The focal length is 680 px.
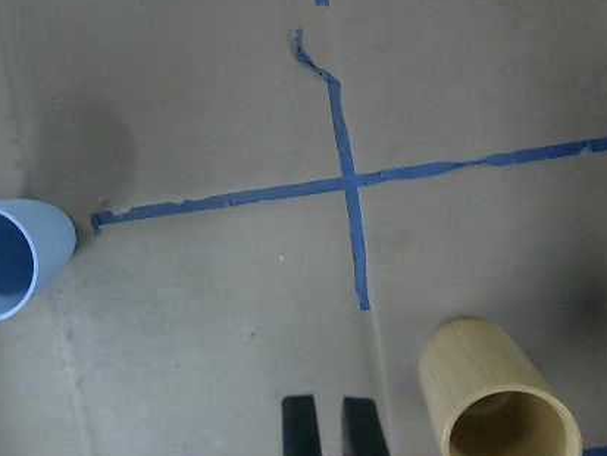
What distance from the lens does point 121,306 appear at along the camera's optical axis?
550 mm

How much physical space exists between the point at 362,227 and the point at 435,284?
0.072 m

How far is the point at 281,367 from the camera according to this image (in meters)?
0.551

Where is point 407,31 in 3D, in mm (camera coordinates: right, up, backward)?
(78, 146, -500)

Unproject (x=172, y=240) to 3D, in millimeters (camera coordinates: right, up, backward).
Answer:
(-104, -10, -537)

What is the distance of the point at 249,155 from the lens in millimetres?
522

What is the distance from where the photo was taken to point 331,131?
516 millimetres

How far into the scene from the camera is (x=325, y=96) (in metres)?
0.512

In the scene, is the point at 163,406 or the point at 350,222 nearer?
the point at 350,222

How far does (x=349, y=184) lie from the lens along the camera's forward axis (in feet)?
1.714

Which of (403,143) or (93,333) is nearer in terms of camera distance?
(403,143)

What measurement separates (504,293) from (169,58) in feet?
1.033

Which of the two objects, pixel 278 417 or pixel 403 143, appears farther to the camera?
pixel 278 417

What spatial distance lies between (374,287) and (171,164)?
0.609ft

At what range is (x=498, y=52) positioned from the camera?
1.640 feet

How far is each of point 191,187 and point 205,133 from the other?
0.044 m

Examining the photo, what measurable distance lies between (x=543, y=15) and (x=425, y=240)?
187 mm

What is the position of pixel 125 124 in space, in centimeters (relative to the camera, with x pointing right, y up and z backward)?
(-13.9, 8.1, -52.3)

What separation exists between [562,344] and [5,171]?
45.8 cm

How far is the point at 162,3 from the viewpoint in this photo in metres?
0.505

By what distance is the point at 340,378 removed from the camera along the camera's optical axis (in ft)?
1.805
